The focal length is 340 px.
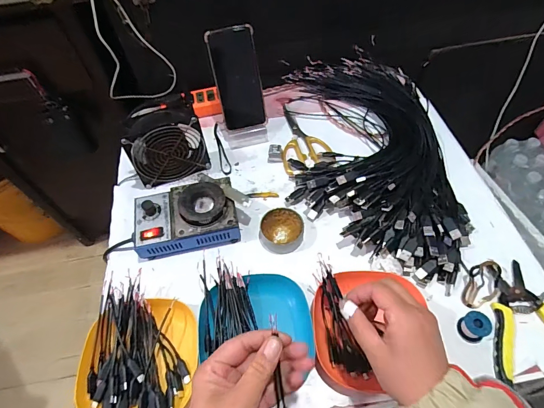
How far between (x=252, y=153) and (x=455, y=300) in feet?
1.278

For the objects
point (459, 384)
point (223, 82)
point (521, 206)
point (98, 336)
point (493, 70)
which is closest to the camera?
point (459, 384)

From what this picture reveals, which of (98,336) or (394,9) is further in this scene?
(394,9)

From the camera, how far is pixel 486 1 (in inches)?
24.00

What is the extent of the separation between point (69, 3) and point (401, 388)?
27.08 inches

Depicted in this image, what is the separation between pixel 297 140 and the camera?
2.049 ft

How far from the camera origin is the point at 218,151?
0.630 meters

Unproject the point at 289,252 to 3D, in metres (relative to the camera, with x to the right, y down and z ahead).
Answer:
(0.025, 0.071, 0.507)

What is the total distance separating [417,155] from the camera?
0.543 meters

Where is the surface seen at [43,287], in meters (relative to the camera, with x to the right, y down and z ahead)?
(-0.695, 0.255, 1.035)

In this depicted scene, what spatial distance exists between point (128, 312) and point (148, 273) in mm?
70

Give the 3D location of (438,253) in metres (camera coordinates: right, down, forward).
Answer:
(0.221, 0.065, 0.462)

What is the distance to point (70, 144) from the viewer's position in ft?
2.396

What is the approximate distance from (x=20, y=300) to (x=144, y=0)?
3.120 ft

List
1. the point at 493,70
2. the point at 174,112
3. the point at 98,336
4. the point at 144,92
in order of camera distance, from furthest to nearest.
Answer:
the point at 493,70 → the point at 144,92 → the point at 174,112 → the point at 98,336

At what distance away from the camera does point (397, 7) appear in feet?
2.317

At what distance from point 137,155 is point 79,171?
381mm

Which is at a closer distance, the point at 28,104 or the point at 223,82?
the point at 223,82

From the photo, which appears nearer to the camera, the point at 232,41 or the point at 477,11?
the point at 232,41

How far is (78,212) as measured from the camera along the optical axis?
0.916 metres

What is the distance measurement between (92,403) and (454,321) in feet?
1.463

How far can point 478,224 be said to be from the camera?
0.519 m

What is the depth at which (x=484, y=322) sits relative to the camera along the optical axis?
0.415m
